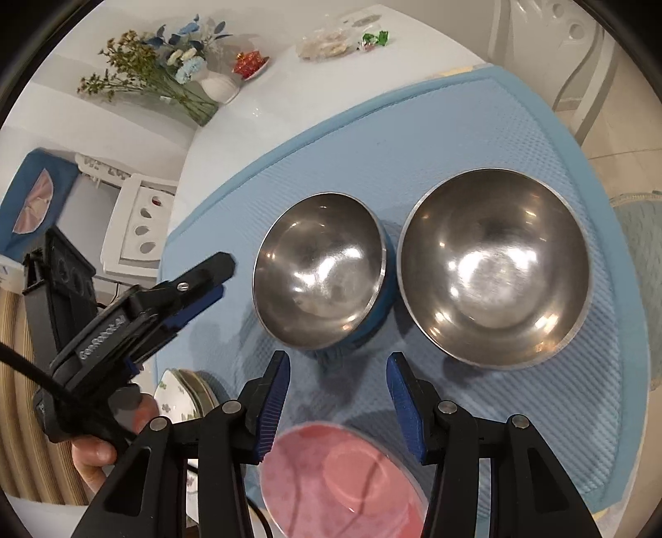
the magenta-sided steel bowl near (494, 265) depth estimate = 15 centimeters
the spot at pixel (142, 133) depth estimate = 54 centimeters
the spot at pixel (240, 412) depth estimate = 7 centimeters
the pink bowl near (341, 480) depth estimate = 20 centimeters
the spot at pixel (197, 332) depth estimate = 37 centimeters
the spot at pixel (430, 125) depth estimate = 22 centimeters
